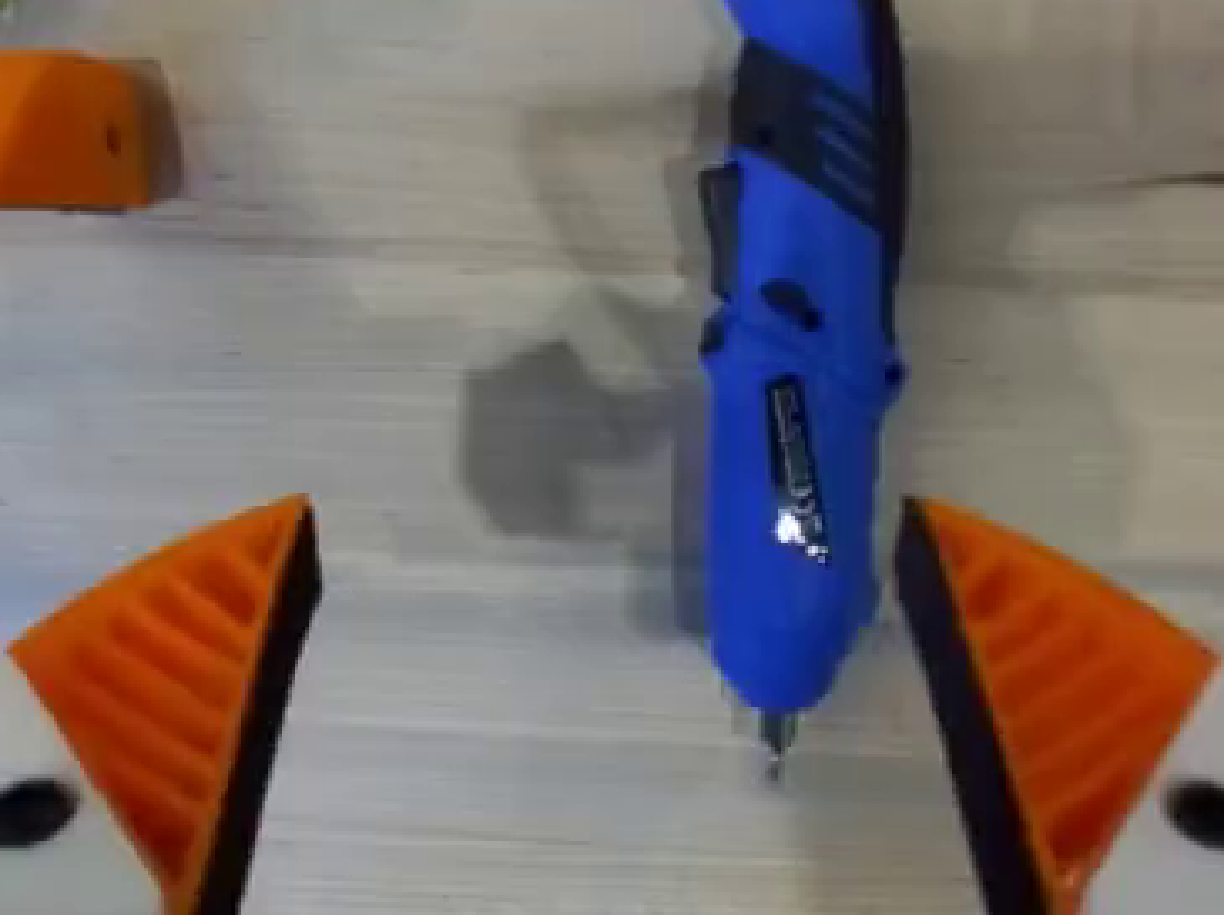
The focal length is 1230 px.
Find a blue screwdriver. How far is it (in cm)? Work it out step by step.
Location: (809, 182)
Edges: (702, 360), (897, 360)
Size in the image = 897 - 702 = 195 px
Actual size ~ 5.1 cm
Distance from the camera = focal length * actual size / size in the image = 1230 * 5.1 / 195 = 32.2 cm
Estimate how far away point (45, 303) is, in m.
0.362
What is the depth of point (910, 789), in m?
0.388
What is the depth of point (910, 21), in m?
0.335
